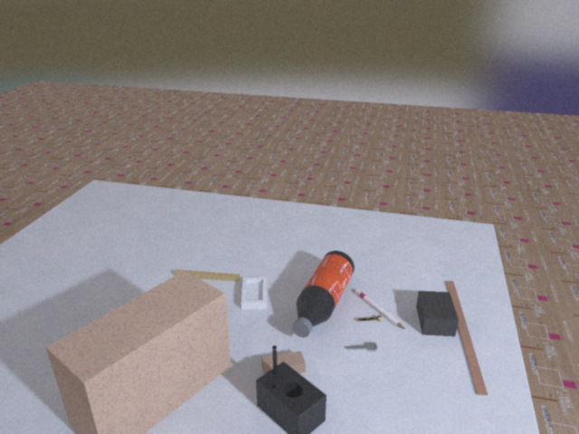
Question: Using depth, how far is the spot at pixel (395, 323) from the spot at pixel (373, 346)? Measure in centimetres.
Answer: about 7.1 centimeters

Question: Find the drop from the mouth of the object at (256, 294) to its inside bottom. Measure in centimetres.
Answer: about 0.8 centimeters

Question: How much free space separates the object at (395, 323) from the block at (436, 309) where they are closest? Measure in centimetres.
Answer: about 2.7 centimeters

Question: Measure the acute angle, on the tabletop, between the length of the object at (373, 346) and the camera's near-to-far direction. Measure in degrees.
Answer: about 88°

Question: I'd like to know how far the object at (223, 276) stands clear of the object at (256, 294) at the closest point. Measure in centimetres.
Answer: about 1.2 centimeters

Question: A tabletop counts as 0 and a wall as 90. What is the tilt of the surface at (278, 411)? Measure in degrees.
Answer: about 90°

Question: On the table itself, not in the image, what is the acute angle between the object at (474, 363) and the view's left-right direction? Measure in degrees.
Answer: about 84°

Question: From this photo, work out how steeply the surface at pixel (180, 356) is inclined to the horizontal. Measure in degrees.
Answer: about 90°

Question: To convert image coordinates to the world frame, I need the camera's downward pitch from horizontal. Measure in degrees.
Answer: about 28°

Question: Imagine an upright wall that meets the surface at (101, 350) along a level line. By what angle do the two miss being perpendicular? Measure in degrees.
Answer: about 0°

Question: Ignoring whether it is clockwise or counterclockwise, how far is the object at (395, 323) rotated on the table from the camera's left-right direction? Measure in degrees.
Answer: about 57°

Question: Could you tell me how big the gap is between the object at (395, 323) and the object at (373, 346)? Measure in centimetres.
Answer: about 6.0 centimeters

